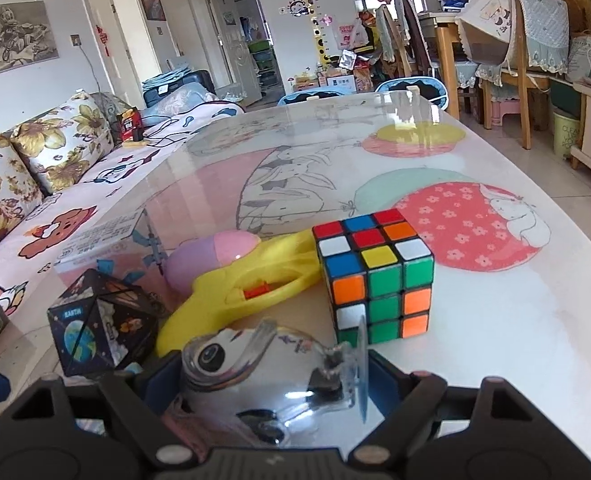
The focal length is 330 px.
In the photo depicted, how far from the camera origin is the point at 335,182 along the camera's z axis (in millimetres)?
335

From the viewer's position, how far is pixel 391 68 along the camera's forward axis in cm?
344.2

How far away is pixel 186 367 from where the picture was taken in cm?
10.4

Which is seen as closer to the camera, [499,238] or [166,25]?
[499,238]

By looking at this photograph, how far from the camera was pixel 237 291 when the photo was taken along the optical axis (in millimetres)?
182

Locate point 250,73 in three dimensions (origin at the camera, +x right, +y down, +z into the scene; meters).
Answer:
(-0.578, -2.304, 4.201)

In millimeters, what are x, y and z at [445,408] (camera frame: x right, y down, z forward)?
(41, 44, 76)

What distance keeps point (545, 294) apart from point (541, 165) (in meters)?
1.515

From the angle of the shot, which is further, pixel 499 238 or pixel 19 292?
pixel 19 292

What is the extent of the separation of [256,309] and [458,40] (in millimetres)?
1932

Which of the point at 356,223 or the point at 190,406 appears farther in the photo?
the point at 356,223

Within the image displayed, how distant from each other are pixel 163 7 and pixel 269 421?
3.796 m

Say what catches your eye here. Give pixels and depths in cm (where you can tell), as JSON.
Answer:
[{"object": "clear toy", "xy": [258, 367]}, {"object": "glossy counter", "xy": [500, 344], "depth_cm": 13.7}]

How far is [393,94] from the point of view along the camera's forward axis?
727 mm

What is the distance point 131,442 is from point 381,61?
4.102 m

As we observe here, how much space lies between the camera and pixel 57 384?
6.6 centimetres

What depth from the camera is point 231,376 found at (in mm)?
98

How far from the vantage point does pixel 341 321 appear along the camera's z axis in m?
0.145
